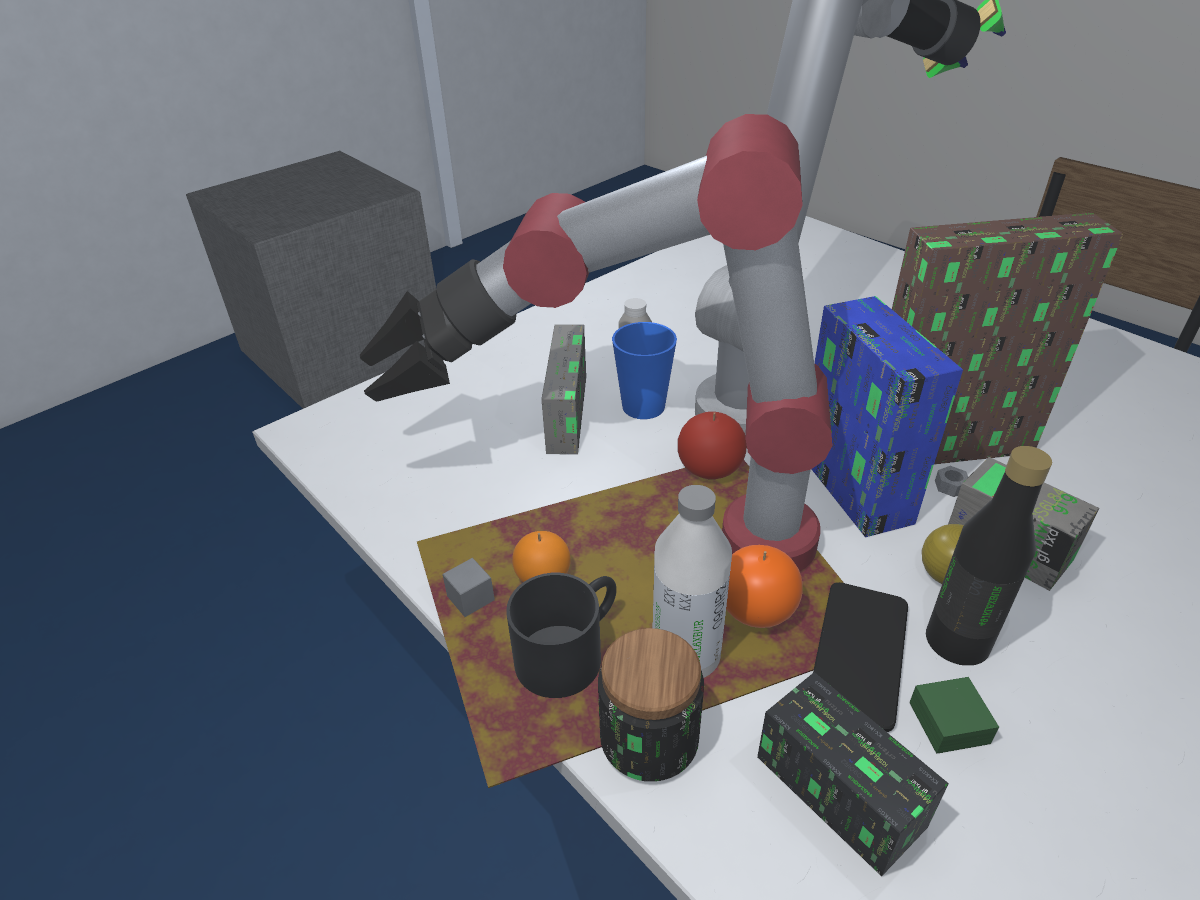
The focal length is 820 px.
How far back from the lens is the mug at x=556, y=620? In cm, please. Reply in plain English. 81.0 centimetres, roughly.
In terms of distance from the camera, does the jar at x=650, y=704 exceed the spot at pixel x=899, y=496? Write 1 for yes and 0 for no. 0
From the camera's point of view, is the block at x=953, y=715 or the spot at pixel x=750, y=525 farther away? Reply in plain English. The spot at pixel x=750, y=525 is further.
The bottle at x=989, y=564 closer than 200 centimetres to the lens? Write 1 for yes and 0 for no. 1
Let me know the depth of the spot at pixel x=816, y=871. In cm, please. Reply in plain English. Roughly 63.4 centimetres from the viewpoint.
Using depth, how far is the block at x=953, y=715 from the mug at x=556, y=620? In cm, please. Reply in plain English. Somewhere around 36.7 centimetres.
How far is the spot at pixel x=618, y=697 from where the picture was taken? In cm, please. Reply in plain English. It's 63.5 centimetres away.
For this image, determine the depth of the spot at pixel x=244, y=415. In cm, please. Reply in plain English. Somewhere near 264.5 centimetres.
